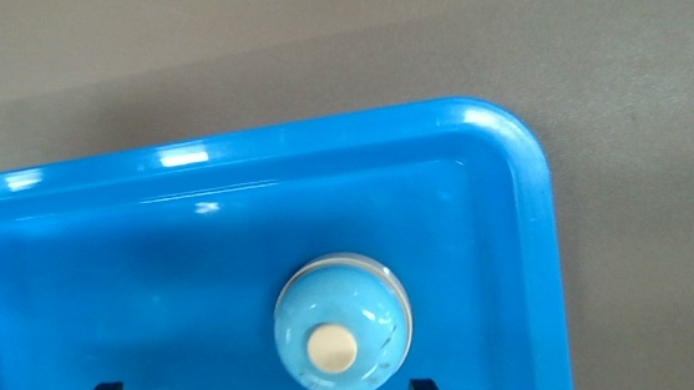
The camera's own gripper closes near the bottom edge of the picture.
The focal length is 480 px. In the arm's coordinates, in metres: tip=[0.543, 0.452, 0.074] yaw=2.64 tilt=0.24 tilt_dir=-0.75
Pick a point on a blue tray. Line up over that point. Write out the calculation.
Blue tray: pixel (136, 267)
Going straight down, the gripper lands at: (294, 349)
Gap right in the picture ≈ -0.092 m
Gap up in the picture ≈ 0.027 m
Picture right, in the arm's axes = (cos(yaw), sin(yaw)) = (cos(2.64), sin(2.64)) = (-0.877, 0.481)
Picture up, in the arm's axes = (-sin(yaw), cos(yaw)) = (-0.481, -0.877)
Move = gap right × picture right + gap up × picture up = -0.092 × (-0.877, 0.481) + 0.027 × (-0.481, -0.877) = (0.068, -0.068) m
Goal = tip + move = (0.543, 0.452) + (0.068, -0.068) = (0.611, 0.384) m
Length of the move = √(0.068² + (-0.068)²) = 0.096 m
Lined up to begin with (within 0.02 m)? 0.096 ≥ 0.02, so no
